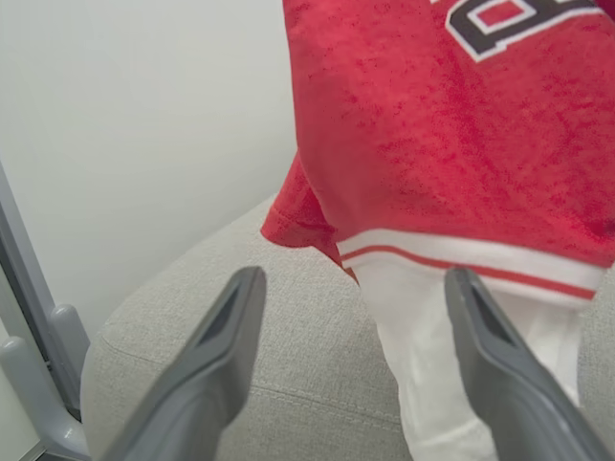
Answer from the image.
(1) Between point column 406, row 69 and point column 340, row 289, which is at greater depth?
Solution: Point column 340, row 289.
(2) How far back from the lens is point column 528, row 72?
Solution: Around 148 mm.
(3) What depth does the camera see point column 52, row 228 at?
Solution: Around 697 mm.
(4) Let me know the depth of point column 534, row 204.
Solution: Around 149 mm.
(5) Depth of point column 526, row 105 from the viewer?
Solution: Around 149 mm.
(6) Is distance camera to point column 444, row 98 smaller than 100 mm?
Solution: No.
